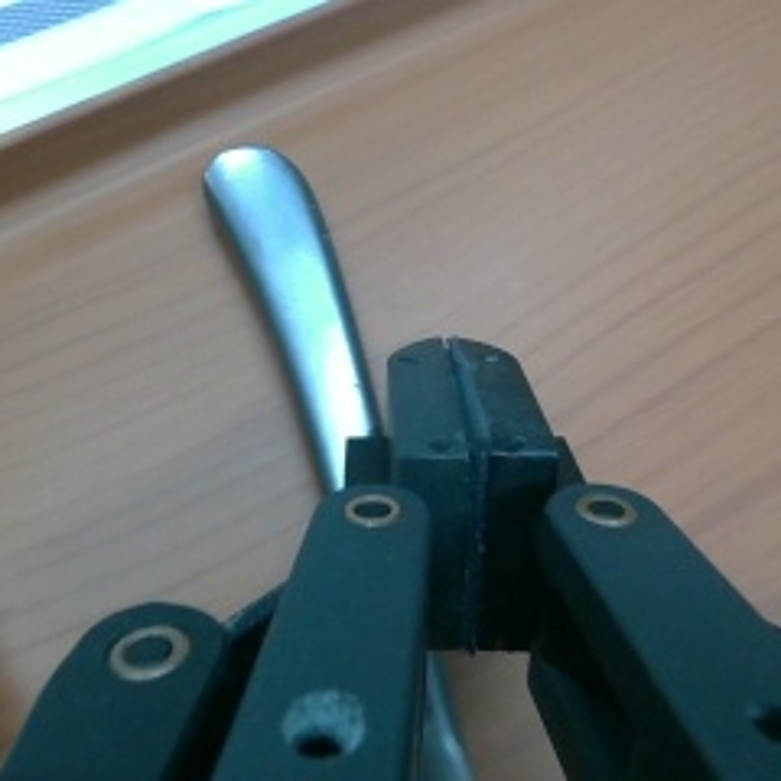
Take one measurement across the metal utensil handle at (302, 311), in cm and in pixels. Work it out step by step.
Physical span ≈ 1.2 cm
Opposite edges: (273, 323), (345, 295)
Apparent span = √((345 - 273)² + (323 - 295)²) = 77 px
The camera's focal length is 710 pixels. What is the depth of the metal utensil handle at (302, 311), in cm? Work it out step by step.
Distance from the camera = focal length · physical span / apparent span = 710 · 1.2 / 77 = 11.1 cm
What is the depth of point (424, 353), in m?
0.10
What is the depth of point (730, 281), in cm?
13.7
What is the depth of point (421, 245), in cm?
13.4
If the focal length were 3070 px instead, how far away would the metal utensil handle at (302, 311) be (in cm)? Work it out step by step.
Distance from the camera = focal length · physical span / apparent span = 3070 · 1.2 / 77 = 47.8 cm
